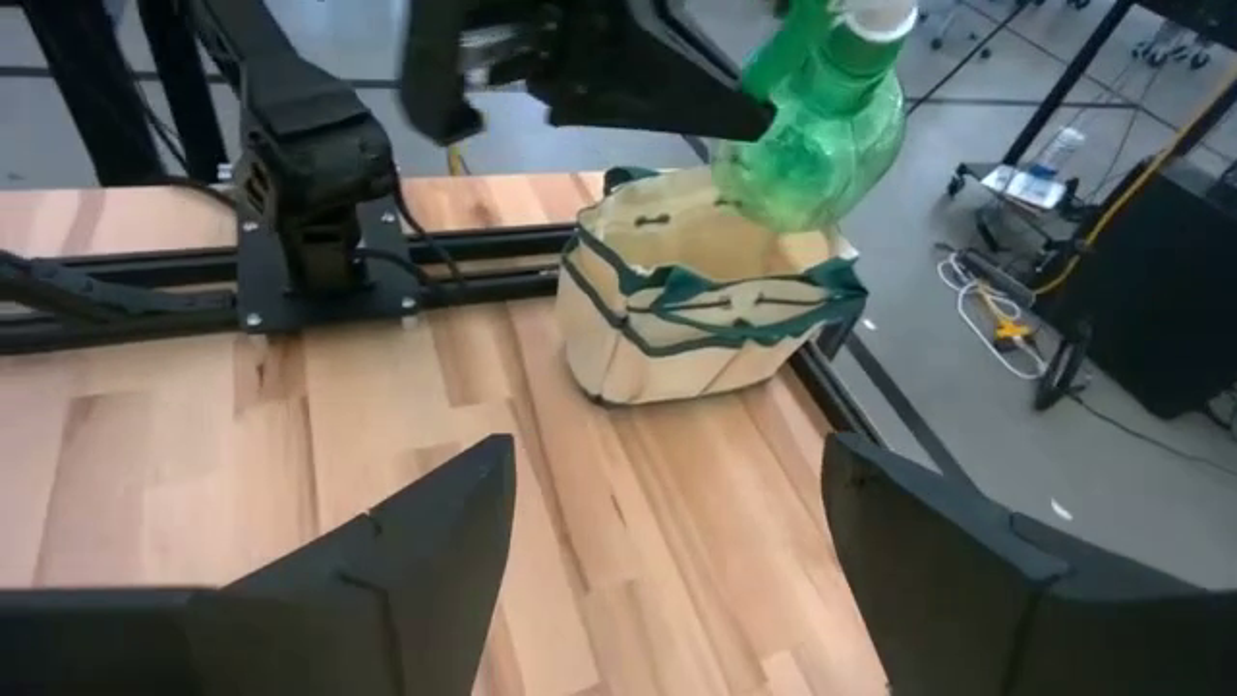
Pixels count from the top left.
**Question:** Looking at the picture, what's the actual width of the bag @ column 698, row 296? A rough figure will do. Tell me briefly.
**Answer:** My estimate is 196 mm.

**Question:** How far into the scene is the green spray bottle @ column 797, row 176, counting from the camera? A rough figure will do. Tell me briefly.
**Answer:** About 271 mm from the camera.

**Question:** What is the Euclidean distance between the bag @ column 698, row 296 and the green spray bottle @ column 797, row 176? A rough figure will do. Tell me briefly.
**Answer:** Roughly 122 mm.

